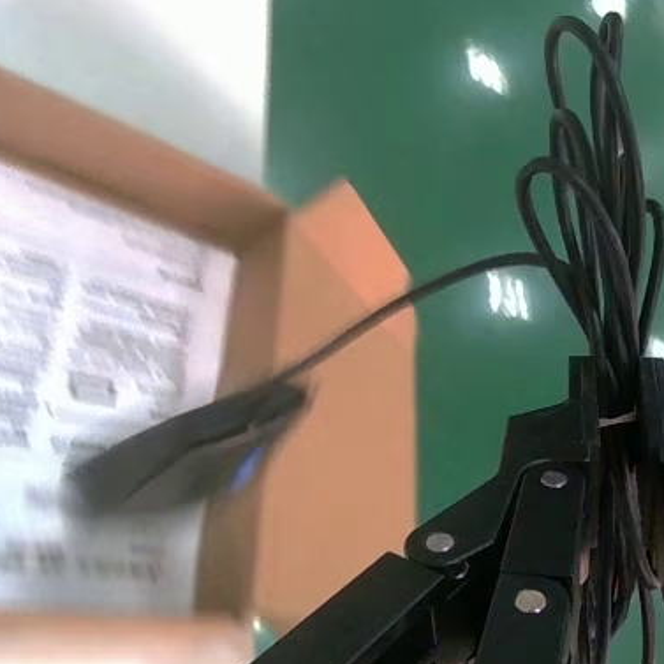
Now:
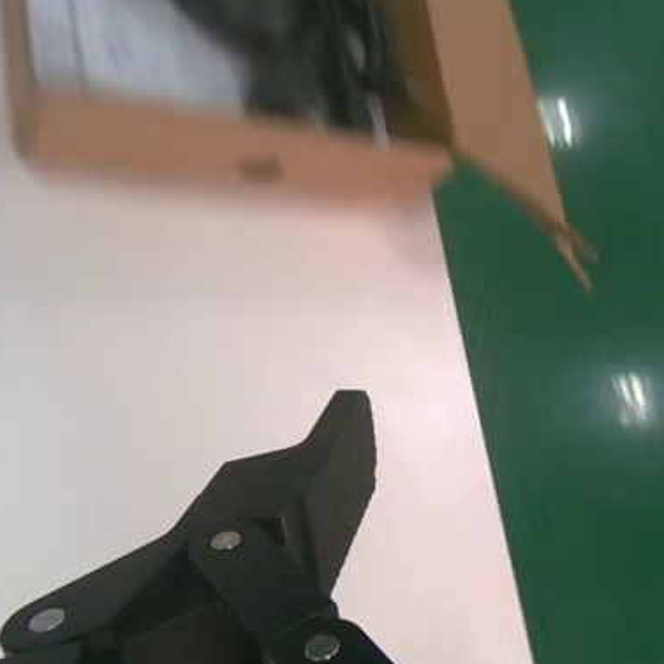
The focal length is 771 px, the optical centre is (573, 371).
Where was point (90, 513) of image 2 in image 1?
out of view
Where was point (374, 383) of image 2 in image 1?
out of view
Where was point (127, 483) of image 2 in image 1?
out of view
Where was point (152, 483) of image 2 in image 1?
out of view
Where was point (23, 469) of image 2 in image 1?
out of view
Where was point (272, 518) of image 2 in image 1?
on the gripper
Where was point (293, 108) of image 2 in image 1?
[145, 532]
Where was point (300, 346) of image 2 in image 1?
out of view
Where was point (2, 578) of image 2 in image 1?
out of view
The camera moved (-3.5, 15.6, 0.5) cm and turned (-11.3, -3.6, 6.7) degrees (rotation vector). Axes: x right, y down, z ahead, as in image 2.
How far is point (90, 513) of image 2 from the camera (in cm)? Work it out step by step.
In image 1: out of view, so can't triangulate
Estimated depth ≈ 29.6 cm
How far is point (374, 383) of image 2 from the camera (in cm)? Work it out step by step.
In image 1: out of view, so can't triangulate
Estimated depth ≈ 38.0 cm
